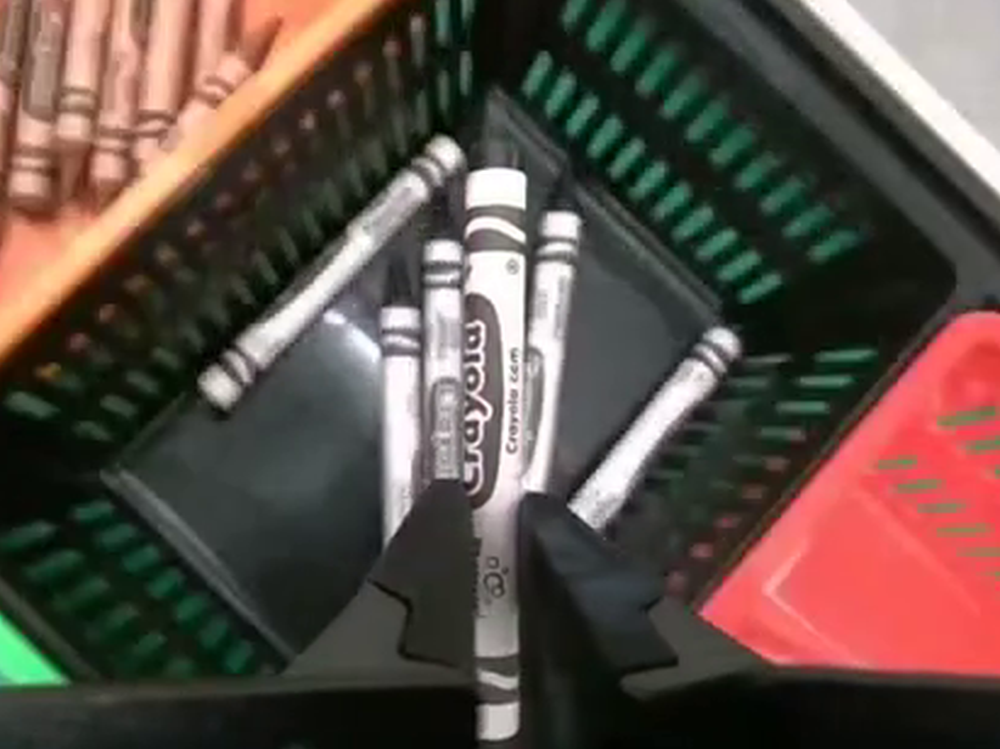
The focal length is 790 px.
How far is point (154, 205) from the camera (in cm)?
12.5
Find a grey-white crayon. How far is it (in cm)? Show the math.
Position in the image: (436, 169)
Edges: (208, 400), (456, 146)
Size in pixels = √((456 - 208)² + (400 - 146)²) = 355 px
Real size ≈ 8.1 cm
Depth = focal length · real size / size in pixels = 790 · 8.1 / 355 = 18.0 cm
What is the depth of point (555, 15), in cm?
16.2
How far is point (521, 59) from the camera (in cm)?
17.8
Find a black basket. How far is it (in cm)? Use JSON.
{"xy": [159, 526], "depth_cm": 17.3}
